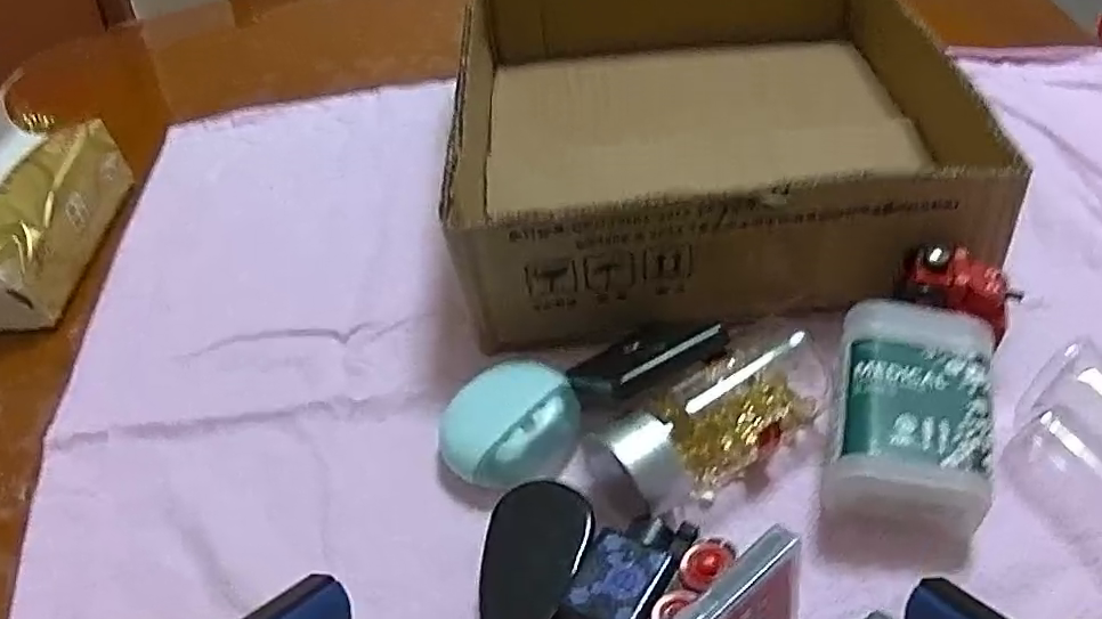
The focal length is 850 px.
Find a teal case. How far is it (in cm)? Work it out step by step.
Pixel: (509, 431)
Endpoints: (439, 445), (579, 406)
Apparent size = √((579 − 439)² + (445 − 406)²) = 145 px
Real size ≈ 5.8 cm
Distance = focal length × real size / apparent size = 850 × 5.8 / 145 = 34.0 cm
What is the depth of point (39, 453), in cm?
35.5
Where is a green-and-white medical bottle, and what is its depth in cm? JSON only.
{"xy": [910, 420], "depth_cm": 30.0}
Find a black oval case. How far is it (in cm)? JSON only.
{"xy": [532, 585], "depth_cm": 29.5}
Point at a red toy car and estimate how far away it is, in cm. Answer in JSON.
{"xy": [959, 283], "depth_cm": 33.2}
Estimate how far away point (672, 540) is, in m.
0.292
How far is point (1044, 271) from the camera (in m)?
0.405
